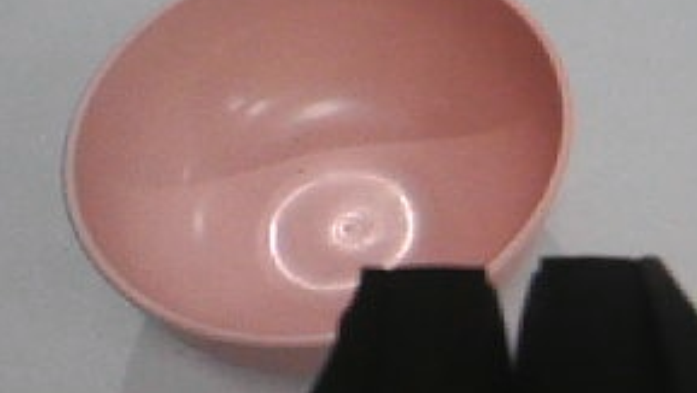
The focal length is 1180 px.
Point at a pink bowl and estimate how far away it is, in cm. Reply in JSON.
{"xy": [324, 116], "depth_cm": 37.2}
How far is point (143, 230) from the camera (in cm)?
32.6
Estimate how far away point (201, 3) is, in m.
0.353
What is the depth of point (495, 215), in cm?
33.5
